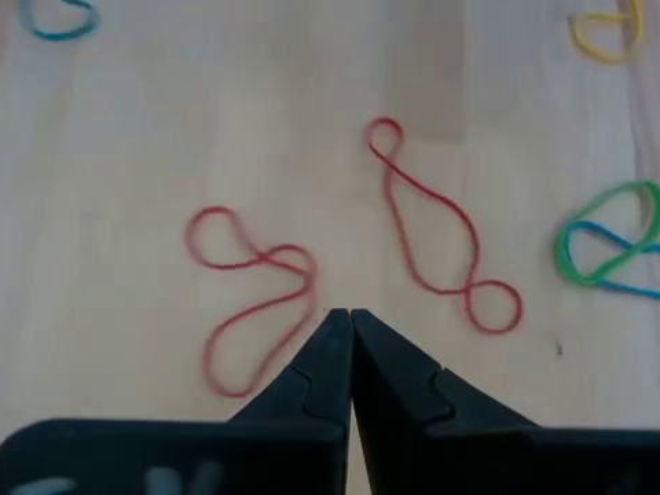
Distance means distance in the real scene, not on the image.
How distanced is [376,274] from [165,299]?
0.365 ft

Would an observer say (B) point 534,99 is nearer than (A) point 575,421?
No

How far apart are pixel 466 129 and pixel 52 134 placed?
239 millimetres

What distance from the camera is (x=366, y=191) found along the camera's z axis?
0.816 feet

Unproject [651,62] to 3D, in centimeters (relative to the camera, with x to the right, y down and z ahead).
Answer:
(19.0, -11.0, 28.0)

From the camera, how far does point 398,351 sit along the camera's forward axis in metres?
0.082

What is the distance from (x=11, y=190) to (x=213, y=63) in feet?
0.449

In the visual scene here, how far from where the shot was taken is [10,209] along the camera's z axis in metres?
0.233

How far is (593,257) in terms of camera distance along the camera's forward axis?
247mm

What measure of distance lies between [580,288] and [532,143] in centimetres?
8.4

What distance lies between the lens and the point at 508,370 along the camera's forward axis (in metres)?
0.230

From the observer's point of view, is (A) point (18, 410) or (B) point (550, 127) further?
(B) point (550, 127)

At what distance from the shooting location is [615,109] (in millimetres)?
271

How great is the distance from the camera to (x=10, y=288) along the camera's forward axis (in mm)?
222

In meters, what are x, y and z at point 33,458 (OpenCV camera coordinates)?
(-0.024, 0.017, 0.034)

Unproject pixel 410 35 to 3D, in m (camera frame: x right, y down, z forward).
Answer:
(0.048, -0.129, 0.275)

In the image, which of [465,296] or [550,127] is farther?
[550,127]

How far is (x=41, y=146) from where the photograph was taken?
0.243 metres

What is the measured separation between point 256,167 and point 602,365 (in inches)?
8.18

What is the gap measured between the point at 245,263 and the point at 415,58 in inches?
6.27

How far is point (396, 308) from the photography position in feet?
0.767
